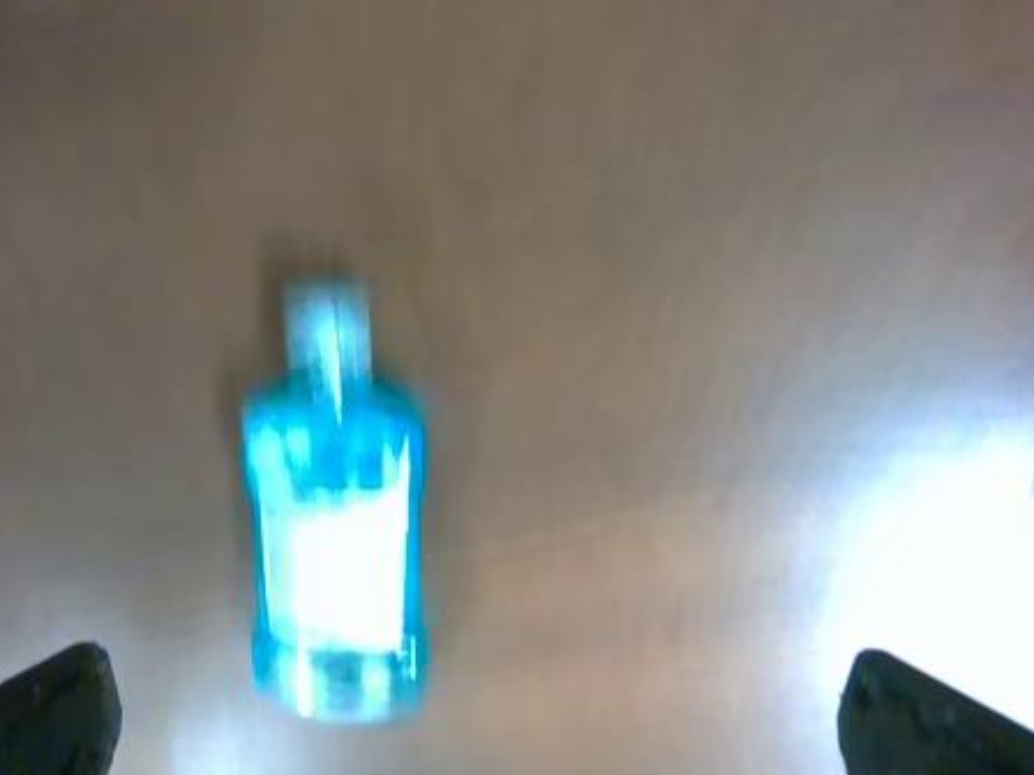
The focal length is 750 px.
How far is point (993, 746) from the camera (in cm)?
6.8
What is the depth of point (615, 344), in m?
0.30
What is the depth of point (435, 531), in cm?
33.2
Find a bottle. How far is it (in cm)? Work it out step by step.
Location: (331, 425)
Edge pixels: (255, 502), (419, 500)
Apparent span = sqrt((419 - 255)^2 + (502 - 500)^2) = 164 px
Actual span: about 7.1 cm
Distance = focal length * actual span / apparent span = 750 * 7.1 / 164 = 32.5 cm
